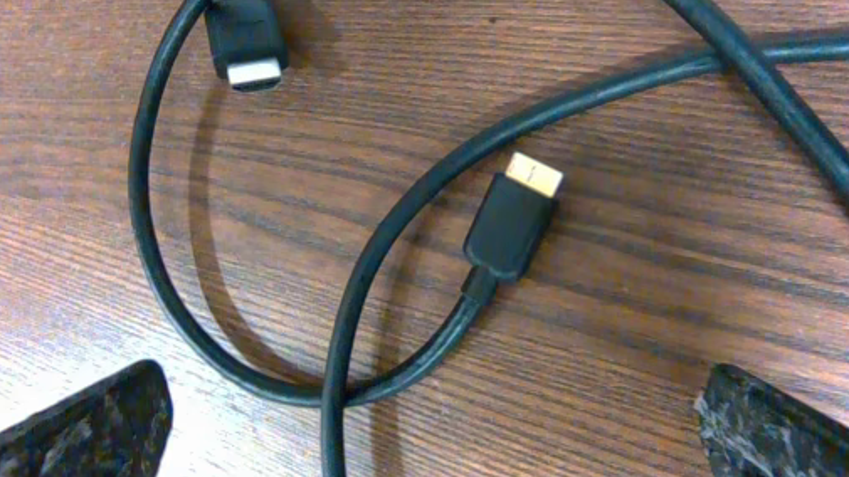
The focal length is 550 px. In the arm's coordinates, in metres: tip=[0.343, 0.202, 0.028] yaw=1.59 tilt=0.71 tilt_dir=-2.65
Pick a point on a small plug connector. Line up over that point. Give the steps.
Small plug connector: pixel (249, 54)
Where the gripper would land: (497, 377)
Gap right in the image ≈ -0.065 m
Gap up in the image ≈ 0.087 m
Image right, in the arm's axes = (cos(yaw), sin(yaw)) = (cos(1.59), sin(1.59)) = (-0.019, 1.000)
Image up, in the arm's axes = (-sin(yaw), cos(yaw)) = (-1.000, -0.019)
Move = gap right * image right + gap up * image up = -0.065 * (-0.019, 1.000) + 0.087 * (-1.000, -0.019) = (-0.086, -0.067) m
New position = tip + move = (0.343, 0.202) + (-0.086, -0.067) = (0.257, 0.135) m
Distance to move = sqrt((-0.086)^2 + (-0.067)^2) = 0.109 m
Lined up already (within 0.02 m)? 0.109 >= 0.02, so no
